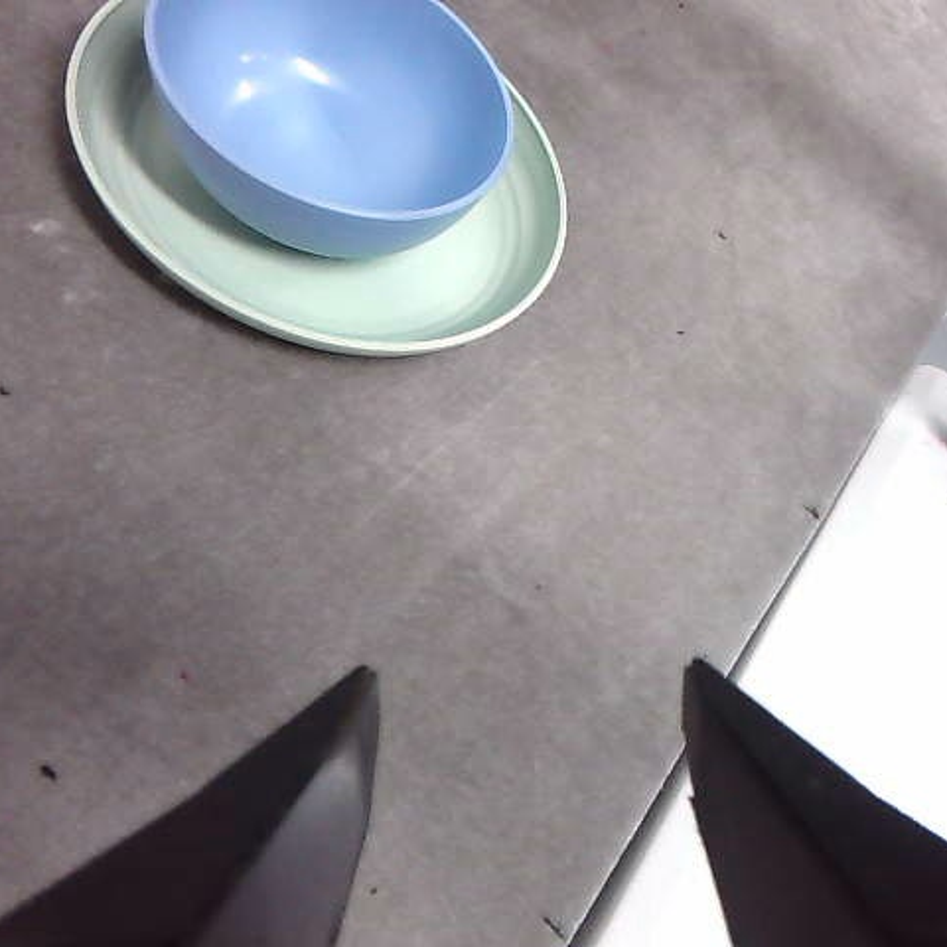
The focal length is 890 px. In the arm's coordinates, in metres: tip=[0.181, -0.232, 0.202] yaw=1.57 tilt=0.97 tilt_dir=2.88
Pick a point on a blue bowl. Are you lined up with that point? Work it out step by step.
Blue bowl: pixel (326, 109)
Spot straight below the gripper: (321, 884)
Offset right in the image ≈ -0.041 m
Offset up in the image ≈ 0.312 m
Image right, in the arm's axes = (cos(yaw), sin(yaw)) = (cos(1.57), sin(1.57)) = (0.001, 1.000)
Image up, in the arm's axes = (-sin(yaw), cos(yaw)) = (-1.000, 0.001)
Move = offset right · image right + offset up · image up = -0.041 · (0.001, 1.000) + 0.312 · (-1.000, 0.001) = (-0.312, -0.041) m
New position = tip + move = (0.181, -0.232) + (-0.312, -0.041) = (-0.131, -0.273) m
Length of the move = √((-0.312)² + (-0.041)²) = 0.315 m
Lined up (within 0.02 m)? 0.315 ≥ 0.02, so no
